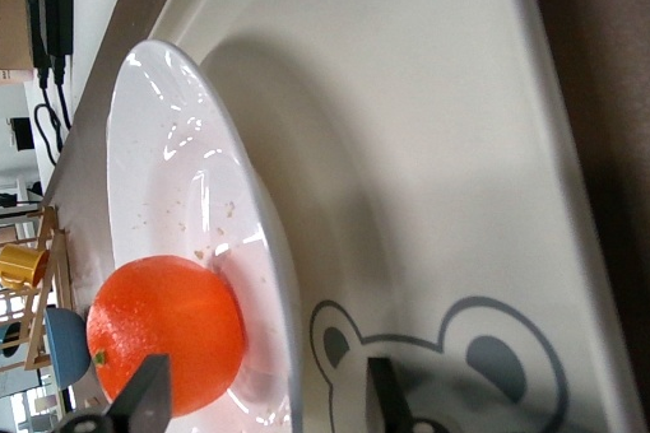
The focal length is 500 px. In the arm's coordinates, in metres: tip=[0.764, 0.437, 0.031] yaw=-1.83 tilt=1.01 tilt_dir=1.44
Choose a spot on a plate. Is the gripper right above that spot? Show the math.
Plate: pixel (172, 147)
Spot straight below the gripper: (336, 355)
Error right in the picture ≈ -0.125 m
Error up in the picture ≈ 0.065 m
Picture right, in the arm's axes = (cos(yaw), sin(yaw)) = (cos(-1.83), sin(-1.83)) = (-0.256, -0.967)
Picture up, in the arm's axes = (-sin(yaw), cos(yaw)) = (0.967, -0.256)
Move = error right * picture right + error up * picture up = -0.125 * (-0.256, -0.967) + 0.065 * (0.967, -0.256) = (0.095, 0.104) m
New position = tip + move = (0.764, 0.437) + (0.095, 0.104) = (0.859, 0.541) m
Distance to move = sqrt(0.095^2 + 0.104^2) = 0.141 m
Lined up (within 0.02 m)? 0.141 >= 0.02, so no
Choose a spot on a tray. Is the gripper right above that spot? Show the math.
Tray: pixel (402, 84)
Spot straight below the gripper: (336, 355)
Error right in the picture ≈ 0.028 m
Error up in the picture ≈ 0.095 m
Picture right, in the arm's axes = (cos(yaw), sin(yaw)) = (cos(-1.83), sin(-1.83)) = (-0.256, -0.967)
Picture up, in the arm's axes = (-sin(yaw), cos(yaw)) = (0.967, -0.256)
Move = error right * picture right + error up * picture up = 0.028 * (-0.256, -0.967) + 0.095 * (0.967, -0.256) = (0.085, -0.051) m
New position = tip + move = (0.764, 0.437) + (0.085, -0.051) = (0.849, 0.386) m
Distance to move = sqrt(0.085^2 + (-0.051)^2) = 0.099 m
Lined up (within 0.02 m)? 0.099 >= 0.02, so no
